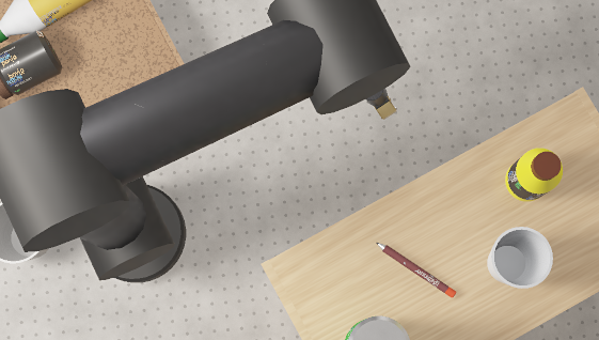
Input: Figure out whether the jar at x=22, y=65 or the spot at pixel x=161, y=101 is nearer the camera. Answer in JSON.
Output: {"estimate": "spot at pixel x=161, y=101"}
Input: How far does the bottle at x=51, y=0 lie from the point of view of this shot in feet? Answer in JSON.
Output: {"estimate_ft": 5.0}
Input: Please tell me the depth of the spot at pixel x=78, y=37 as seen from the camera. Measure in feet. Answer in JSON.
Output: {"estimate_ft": 5.1}
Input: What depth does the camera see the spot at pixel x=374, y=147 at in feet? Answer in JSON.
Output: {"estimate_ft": 5.1}
